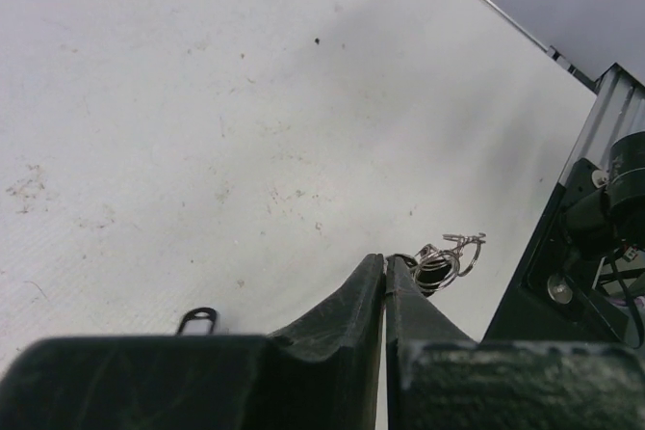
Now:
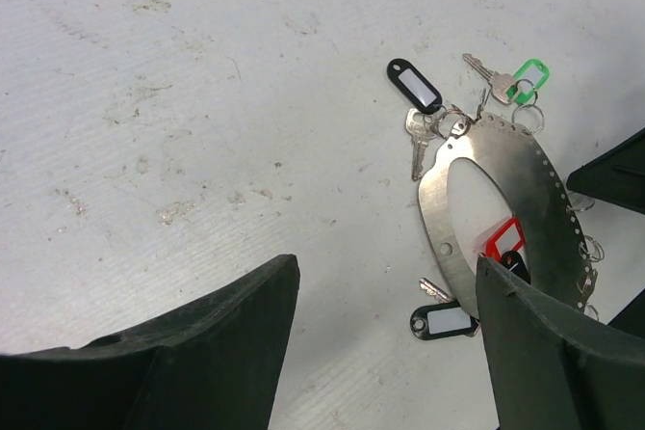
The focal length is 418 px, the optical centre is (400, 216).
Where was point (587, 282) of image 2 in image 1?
hidden
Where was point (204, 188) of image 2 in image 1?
hidden
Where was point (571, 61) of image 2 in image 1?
[366, 150]
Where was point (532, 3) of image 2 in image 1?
[316, 113]
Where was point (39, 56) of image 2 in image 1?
out of view
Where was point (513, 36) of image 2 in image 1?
[306, 149]
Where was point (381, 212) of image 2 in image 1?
hidden
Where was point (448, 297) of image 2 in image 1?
hidden
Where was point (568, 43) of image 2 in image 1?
[359, 136]
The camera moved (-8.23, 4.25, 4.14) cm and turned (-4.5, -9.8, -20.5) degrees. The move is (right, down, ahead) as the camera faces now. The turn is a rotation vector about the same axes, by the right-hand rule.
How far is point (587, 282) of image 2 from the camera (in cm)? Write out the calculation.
Same point in image 1: hidden, so can't triangulate
Estimated depth ~ 31.5 cm
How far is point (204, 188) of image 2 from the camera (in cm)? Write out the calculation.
Same point in image 1: hidden, so can't triangulate
Estimated depth ~ 24.8 cm
